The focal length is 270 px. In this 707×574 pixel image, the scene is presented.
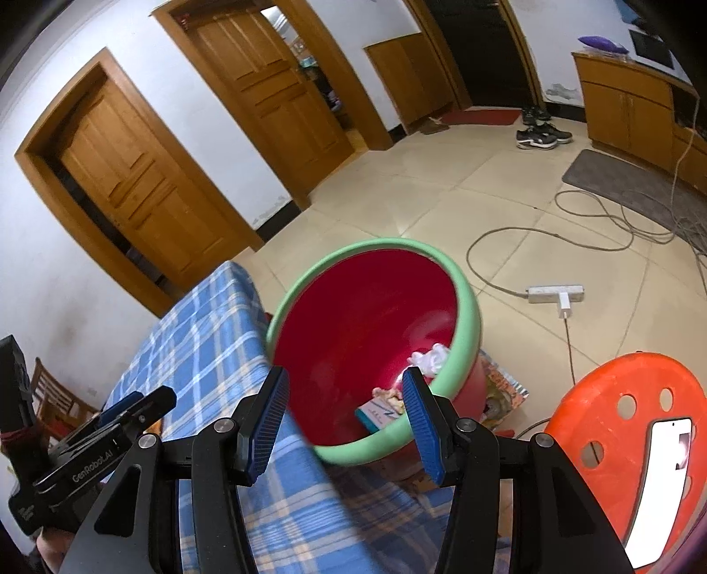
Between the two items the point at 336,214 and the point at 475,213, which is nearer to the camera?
the point at 475,213

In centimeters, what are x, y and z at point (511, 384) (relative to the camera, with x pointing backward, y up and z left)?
(-36.4, -13.1, -26.2)

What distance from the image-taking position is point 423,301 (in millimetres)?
358

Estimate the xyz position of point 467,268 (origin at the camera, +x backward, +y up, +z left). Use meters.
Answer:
(-0.906, 0.120, -0.428)

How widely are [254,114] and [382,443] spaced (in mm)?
2194

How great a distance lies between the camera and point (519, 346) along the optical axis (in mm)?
643

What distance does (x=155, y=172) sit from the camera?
4.743ft

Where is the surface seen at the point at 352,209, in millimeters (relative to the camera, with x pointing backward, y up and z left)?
(-1590, 564, -33)

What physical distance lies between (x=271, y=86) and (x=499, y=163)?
5.785 feet

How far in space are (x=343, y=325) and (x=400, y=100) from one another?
7.494 feet

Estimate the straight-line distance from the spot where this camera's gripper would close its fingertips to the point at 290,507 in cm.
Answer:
12.0

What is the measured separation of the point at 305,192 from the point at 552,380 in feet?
6.276

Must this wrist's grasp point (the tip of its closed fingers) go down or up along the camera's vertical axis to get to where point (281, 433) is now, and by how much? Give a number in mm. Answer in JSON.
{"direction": "down", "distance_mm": 70}

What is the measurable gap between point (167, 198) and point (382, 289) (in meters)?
2.005

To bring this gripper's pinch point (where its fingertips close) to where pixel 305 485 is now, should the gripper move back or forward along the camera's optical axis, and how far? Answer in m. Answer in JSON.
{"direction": "forward", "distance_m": 0.032}

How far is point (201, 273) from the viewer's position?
6.789 ft

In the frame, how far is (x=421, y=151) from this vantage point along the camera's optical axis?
1705 millimetres

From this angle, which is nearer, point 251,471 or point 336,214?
point 251,471

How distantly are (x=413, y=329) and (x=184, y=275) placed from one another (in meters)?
2.212

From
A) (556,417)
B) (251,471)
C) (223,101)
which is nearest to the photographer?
(251,471)

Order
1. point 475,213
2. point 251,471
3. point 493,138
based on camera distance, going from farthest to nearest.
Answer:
point 493,138 > point 475,213 > point 251,471

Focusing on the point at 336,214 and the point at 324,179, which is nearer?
the point at 336,214

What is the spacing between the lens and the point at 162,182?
1511mm

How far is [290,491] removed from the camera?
162 mm

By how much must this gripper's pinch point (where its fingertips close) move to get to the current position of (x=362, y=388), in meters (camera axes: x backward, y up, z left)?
(-0.307, -0.106, -0.023)

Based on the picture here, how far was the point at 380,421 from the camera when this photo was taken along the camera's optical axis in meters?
0.378

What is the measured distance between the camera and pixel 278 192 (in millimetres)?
1783
